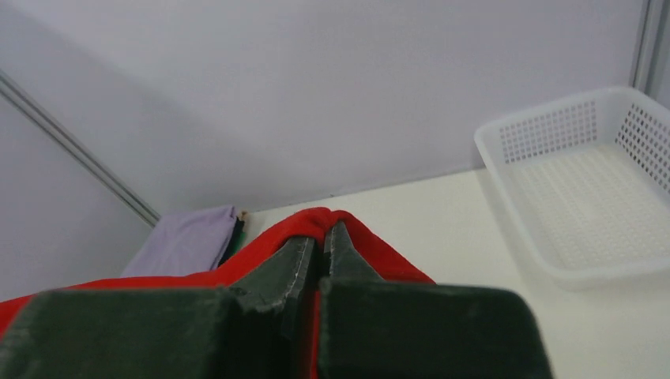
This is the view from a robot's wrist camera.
Question: Need the closer of the point at (290, 274) and the point at (641, 158) to the camera.
Answer: The point at (290, 274).

Question: Tell me how far into the scene the point at (540, 194) sits, measured from the camera. Give it in centimeters.
Answer: Roughly 60.8 cm.

Question: Does the point at (398, 20) lie farther from the camera than the point at (258, 109)? (Y/N)
Answer: N.

Question: Which one is more distant from the lens: the point at (548, 312) or the point at (438, 134)?
Answer: The point at (438, 134).

Question: What's the as-the-crow-flies distance from the point at (438, 134) to the point at (258, 109) (centimeters)?
Answer: Roughly 37.9 cm.

Question: What distance is there between the point at (641, 158) and the point at (540, 194) (centimeters)?
Answer: Roughly 16.0 cm.

